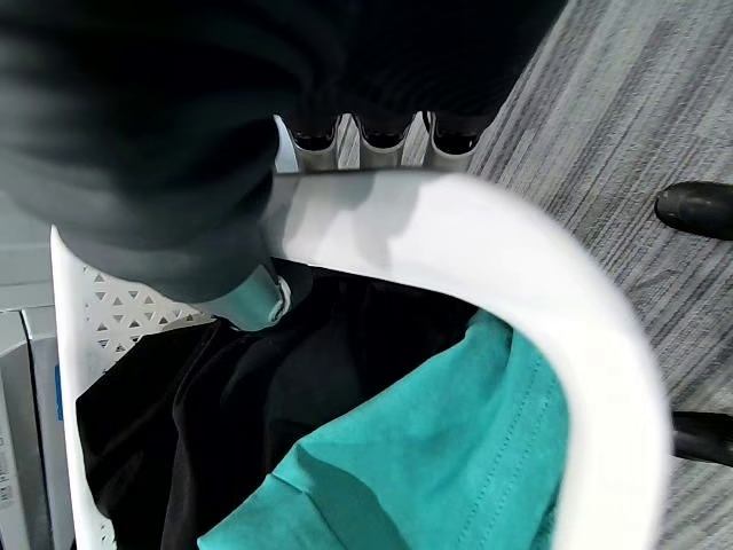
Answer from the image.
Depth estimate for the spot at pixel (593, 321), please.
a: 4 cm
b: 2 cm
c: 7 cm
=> c
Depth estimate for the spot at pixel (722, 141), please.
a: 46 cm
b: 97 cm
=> a
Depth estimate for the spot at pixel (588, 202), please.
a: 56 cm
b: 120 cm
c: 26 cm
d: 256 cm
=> a
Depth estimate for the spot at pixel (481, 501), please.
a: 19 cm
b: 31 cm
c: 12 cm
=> c
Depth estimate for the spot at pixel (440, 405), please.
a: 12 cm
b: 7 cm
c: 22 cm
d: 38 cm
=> a
